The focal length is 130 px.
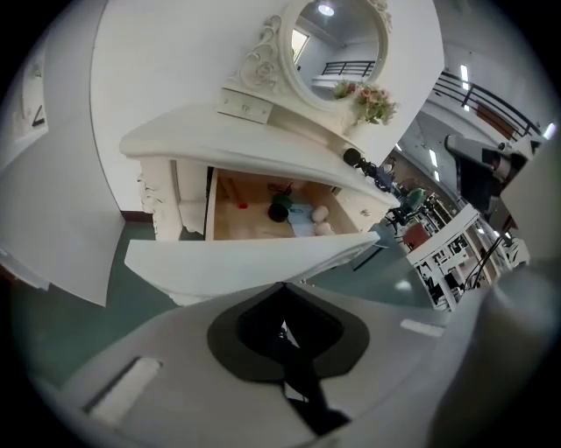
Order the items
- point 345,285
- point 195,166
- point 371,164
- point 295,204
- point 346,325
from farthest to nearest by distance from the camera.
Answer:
point 345,285 > point 371,164 > point 295,204 > point 195,166 > point 346,325

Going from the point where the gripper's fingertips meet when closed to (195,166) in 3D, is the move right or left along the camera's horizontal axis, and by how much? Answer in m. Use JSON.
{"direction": "left", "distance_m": 0.175}

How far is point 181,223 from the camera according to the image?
0.290 m

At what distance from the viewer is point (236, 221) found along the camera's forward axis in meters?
0.271

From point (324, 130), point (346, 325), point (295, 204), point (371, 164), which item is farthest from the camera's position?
point (324, 130)

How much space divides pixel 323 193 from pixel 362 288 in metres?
1.310

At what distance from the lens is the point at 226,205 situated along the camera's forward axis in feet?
0.942

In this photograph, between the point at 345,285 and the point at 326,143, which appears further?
the point at 345,285

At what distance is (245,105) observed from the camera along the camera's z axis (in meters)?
0.321

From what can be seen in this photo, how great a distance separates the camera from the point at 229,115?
0.333 m

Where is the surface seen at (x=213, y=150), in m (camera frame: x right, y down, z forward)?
(-0.099, -0.105, 0.165)

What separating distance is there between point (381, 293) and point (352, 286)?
0.534m

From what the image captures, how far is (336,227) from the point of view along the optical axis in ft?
1.103

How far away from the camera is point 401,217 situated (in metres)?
2.832

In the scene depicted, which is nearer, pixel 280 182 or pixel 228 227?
pixel 228 227

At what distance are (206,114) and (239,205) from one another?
28.9 cm

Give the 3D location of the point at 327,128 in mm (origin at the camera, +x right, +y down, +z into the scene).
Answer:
(185, -383, 455)

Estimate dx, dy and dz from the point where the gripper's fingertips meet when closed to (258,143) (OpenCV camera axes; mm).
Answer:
(-54, -206, 123)

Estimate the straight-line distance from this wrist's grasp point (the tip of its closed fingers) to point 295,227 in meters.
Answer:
0.223

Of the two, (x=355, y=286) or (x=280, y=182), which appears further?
(x=355, y=286)

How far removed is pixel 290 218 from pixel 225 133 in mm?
241

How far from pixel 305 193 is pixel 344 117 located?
497mm

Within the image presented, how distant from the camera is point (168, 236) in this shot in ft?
0.974

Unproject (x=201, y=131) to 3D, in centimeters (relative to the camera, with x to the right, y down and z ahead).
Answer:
(-14.4, -16.2, 18.7)

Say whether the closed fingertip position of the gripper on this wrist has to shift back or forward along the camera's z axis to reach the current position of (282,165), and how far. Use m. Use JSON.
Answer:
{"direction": "forward", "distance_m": 0.111}

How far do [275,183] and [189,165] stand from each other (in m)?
0.244

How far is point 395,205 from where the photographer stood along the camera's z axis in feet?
1.660
